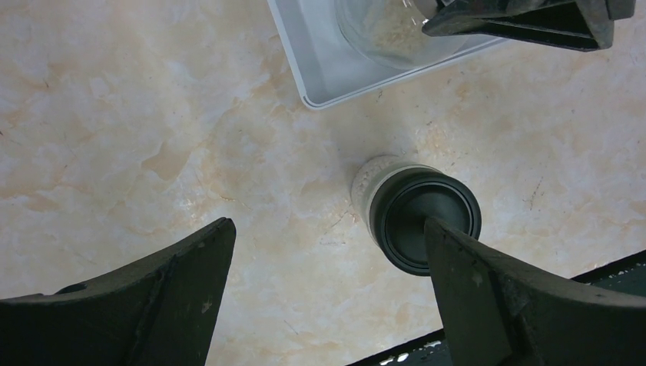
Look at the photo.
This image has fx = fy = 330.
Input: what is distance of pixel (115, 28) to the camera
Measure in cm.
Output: 26.6 cm.
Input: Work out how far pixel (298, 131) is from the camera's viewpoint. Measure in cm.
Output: 28.6 cm.
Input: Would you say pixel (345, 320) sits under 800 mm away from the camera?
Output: Yes.
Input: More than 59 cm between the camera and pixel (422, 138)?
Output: No.
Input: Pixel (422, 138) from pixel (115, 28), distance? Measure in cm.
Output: 26.9 cm.
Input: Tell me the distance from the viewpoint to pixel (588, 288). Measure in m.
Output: 0.075 m.
